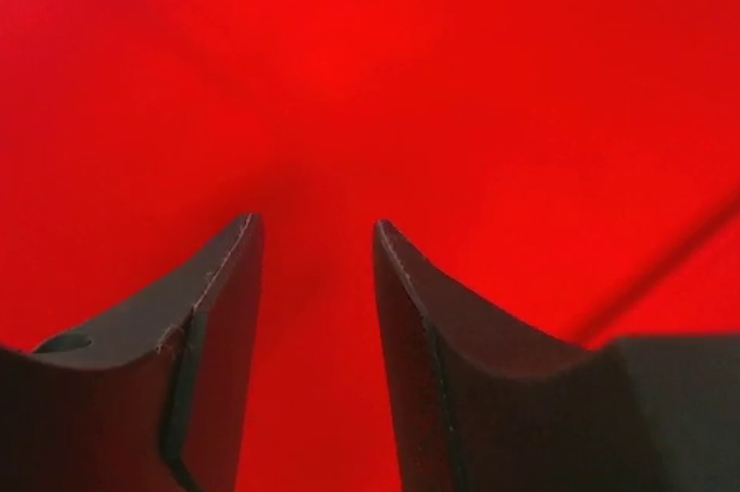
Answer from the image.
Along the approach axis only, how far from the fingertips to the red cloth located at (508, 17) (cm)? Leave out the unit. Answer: 8.5
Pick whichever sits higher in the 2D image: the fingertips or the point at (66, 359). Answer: the fingertips
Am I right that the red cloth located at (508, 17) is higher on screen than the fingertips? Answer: yes
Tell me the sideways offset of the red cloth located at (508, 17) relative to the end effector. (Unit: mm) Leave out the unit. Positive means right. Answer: +65
